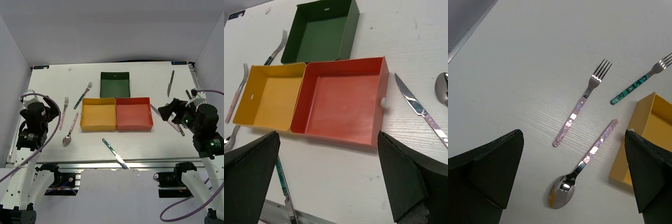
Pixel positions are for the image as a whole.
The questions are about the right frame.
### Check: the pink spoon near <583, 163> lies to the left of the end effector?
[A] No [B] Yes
A

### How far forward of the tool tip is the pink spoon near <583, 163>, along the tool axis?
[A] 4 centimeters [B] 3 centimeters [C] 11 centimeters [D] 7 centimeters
D

